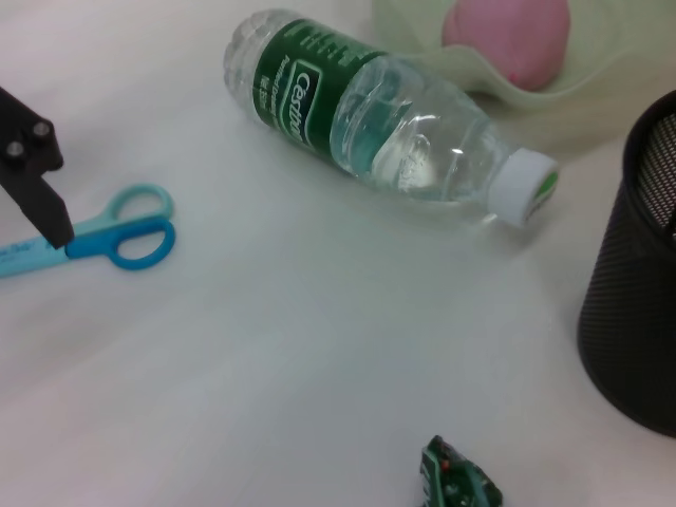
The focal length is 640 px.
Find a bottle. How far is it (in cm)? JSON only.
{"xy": [383, 118], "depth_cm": 28.6}
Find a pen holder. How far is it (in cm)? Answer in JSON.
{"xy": [627, 319], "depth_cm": 20.8}
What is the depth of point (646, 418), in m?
0.238
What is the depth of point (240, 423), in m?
0.266
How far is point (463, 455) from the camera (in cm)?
24.6
